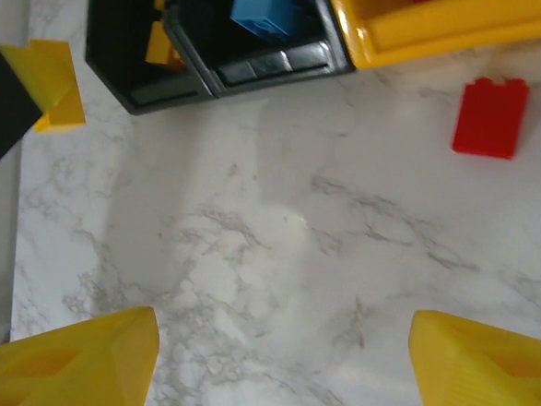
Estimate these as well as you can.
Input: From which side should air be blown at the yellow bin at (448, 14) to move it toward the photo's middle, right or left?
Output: Right.
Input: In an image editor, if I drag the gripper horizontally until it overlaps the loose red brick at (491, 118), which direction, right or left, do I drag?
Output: Right.
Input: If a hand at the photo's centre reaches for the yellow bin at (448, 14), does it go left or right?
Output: Right.
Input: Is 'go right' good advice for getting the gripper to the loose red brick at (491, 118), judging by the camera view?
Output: Yes.
